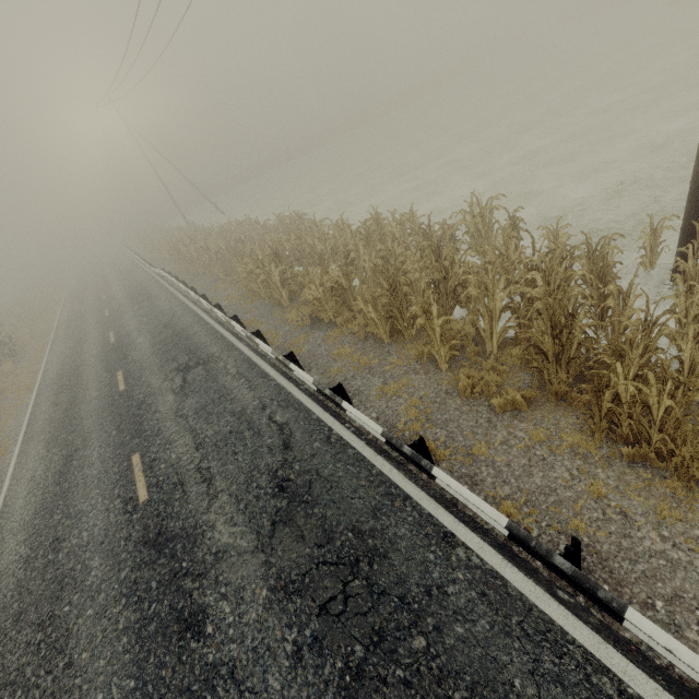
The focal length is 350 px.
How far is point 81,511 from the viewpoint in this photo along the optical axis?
24.3 feet

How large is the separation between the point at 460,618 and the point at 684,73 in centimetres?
2671

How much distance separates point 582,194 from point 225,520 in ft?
45.0

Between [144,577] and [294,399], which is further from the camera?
[294,399]

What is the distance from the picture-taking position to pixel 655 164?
36.8 feet

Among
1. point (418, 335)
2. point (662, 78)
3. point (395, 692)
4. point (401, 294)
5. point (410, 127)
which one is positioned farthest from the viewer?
point (410, 127)

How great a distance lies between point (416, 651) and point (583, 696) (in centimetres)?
147

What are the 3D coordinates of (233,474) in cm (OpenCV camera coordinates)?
(-219, 235, 657)

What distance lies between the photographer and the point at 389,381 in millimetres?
7309

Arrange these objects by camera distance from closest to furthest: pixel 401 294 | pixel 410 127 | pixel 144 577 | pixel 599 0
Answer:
1. pixel 144 577
2. pixel 401 294
3. pixel 410 127
4. pixel 599 0

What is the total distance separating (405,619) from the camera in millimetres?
3879

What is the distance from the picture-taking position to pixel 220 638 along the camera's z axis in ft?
14.5

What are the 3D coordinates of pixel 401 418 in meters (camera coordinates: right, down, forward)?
(0.95, 1.27, 6.41)

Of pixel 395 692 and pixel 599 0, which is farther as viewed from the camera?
pixel 599 0

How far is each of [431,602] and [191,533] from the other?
13.3 feet

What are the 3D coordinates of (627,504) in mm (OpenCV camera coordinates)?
(3278, 1822, 4121)

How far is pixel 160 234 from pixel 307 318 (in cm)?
2995

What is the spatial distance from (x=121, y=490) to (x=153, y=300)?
1431 cm

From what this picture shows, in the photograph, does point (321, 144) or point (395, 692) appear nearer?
point (395, 692)

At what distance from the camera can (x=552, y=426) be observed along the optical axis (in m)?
5.21

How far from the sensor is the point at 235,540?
5441 millimetres
